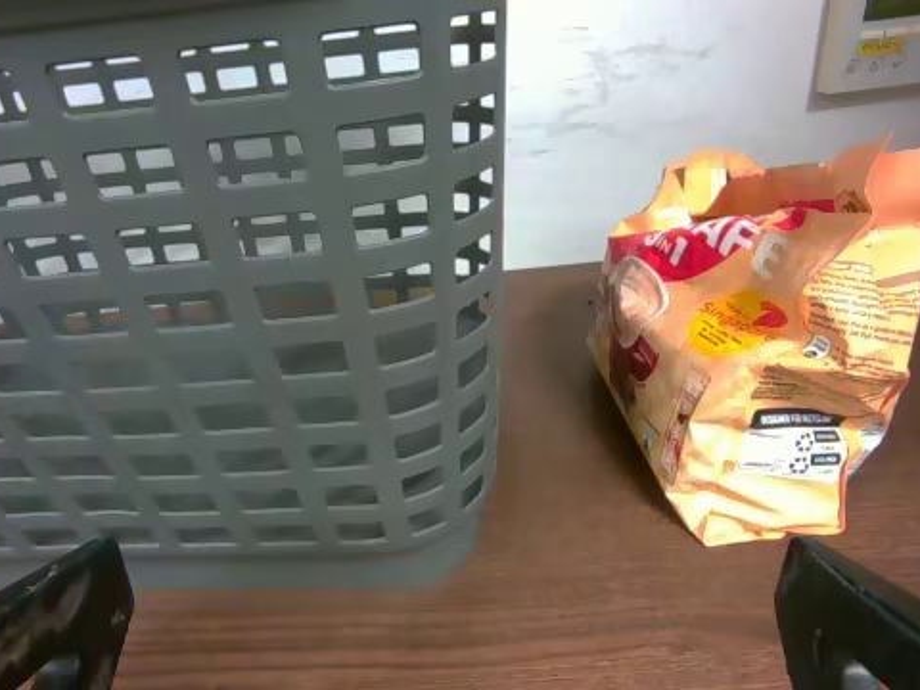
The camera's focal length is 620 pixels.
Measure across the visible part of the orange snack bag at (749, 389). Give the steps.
Real span ≈ 18.5 cm
Opposite edges: (722, 546), (789, 166)
Span in pixels = √((789 - 722)² + (546 - 166)²) = 386 px
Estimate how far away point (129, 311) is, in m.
0.193
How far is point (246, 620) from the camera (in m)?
0.287
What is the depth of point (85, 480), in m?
0.246
